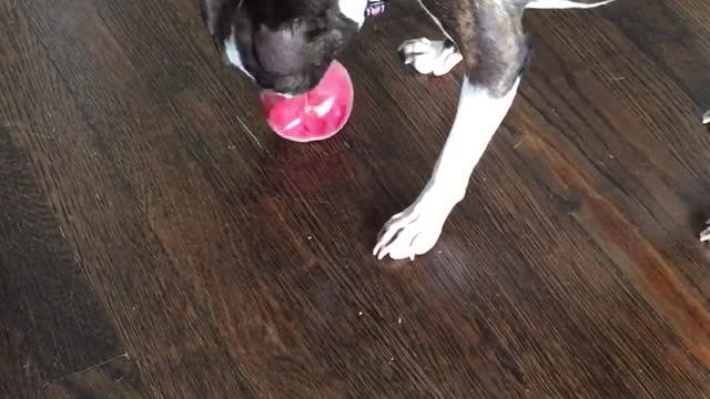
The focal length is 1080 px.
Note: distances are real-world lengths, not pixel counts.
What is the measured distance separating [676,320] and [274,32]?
627 millimetres

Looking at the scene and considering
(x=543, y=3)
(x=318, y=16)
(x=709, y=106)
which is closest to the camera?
(x=318, y=16)

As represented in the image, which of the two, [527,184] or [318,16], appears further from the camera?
[527,184]

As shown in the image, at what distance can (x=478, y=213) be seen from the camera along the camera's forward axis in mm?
1359

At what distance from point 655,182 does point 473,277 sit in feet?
0.93

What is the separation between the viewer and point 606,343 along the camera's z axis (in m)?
1.26

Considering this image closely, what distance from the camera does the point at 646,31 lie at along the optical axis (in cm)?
154

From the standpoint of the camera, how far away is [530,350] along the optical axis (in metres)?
1.25

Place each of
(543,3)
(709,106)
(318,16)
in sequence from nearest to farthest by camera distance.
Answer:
(318,16)
(543,3)
(709,106)

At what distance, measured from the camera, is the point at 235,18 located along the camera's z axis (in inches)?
38.6

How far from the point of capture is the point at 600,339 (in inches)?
49.8

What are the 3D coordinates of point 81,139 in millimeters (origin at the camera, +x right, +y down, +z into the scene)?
(-356, -79, 1407)

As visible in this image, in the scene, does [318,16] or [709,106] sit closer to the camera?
[318,16]

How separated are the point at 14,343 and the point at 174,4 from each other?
1.86 ft

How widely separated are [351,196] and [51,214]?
14.6 inches

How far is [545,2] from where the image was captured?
4.01 feet

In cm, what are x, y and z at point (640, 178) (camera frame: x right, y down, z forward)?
(37, -3, 139)

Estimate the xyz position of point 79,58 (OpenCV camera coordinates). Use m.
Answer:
(-0.38, -0.19, 1.49)

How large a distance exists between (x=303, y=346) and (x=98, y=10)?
2.02 feet

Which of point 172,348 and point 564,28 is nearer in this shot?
point 172,348

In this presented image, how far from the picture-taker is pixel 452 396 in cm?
122

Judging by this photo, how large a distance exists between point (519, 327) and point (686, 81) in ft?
1.51

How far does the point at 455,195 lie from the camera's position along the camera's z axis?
1271mm
